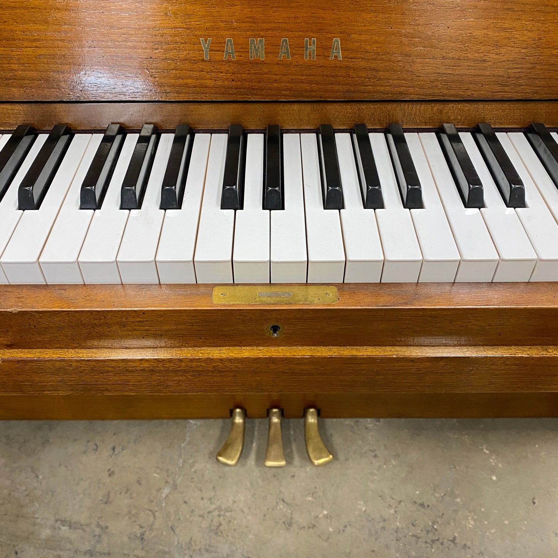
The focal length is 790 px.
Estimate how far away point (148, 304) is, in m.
0.539
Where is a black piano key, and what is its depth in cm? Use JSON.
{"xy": [404, 168], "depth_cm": 57.2}
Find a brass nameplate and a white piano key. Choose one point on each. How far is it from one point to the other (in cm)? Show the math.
Brass nameplate: pixel (275, 294), depth ≈ 54.0 cm
White piano key: pixel (320, 221), depth ≈ 54.4 cm
Offset across the image ≈ 5.9 cm
Depth offset = 54.4 - 54.0 = 0.4 cm
Straight-line distance = √(offset across the image² + depth offset²) = √(5.9² + 0.4²) = 5.9 cm
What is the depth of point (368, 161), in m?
0.581
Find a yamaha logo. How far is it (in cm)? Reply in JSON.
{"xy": [274, 48], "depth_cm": 58.6}
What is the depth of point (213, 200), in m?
0.561
